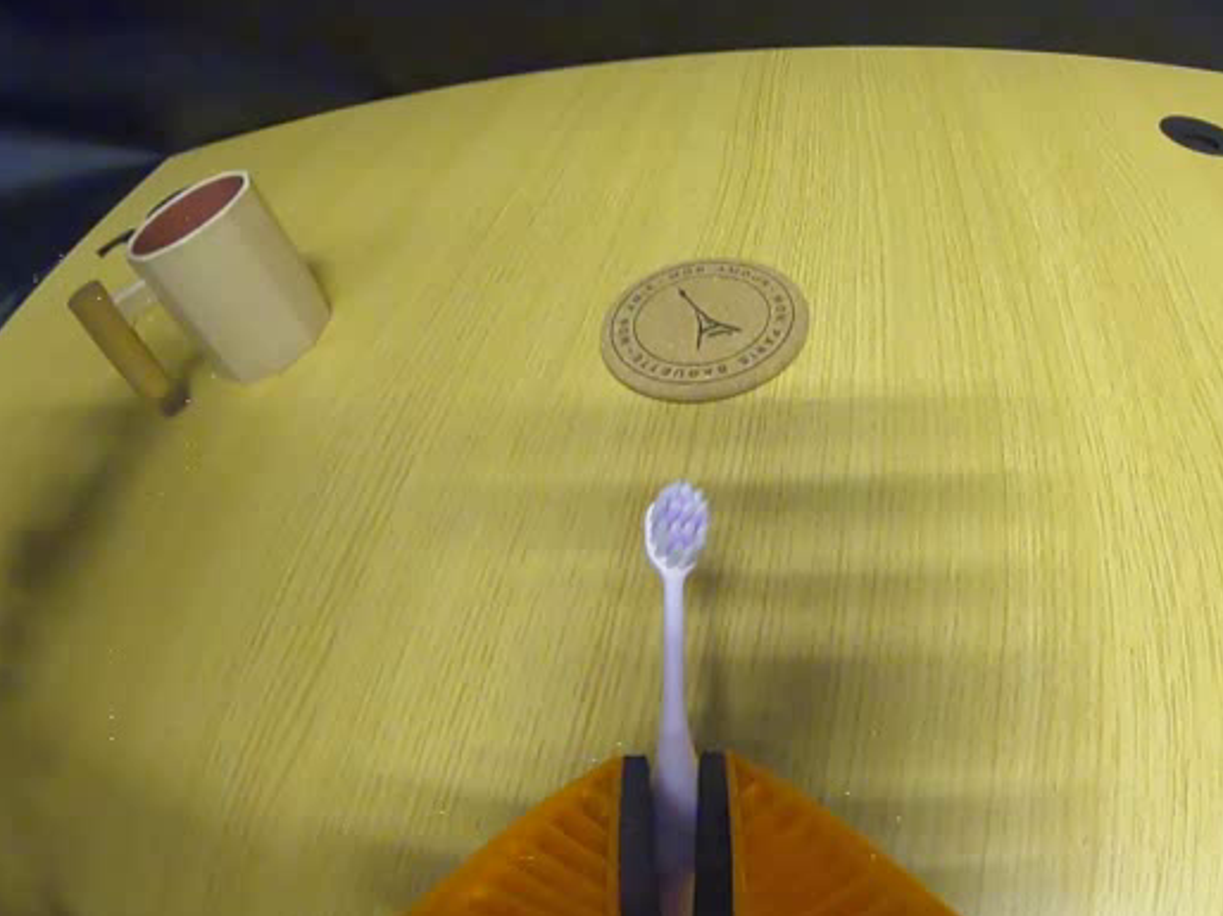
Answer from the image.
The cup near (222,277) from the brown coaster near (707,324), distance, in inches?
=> It comes to 9.5 inches.
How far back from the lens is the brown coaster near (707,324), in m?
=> Estimated at 0.342 metres.
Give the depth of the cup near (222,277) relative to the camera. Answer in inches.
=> I'd estimate 13.1 inches.
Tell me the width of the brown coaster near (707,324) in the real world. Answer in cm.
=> Looks like 9.2 centimetres.
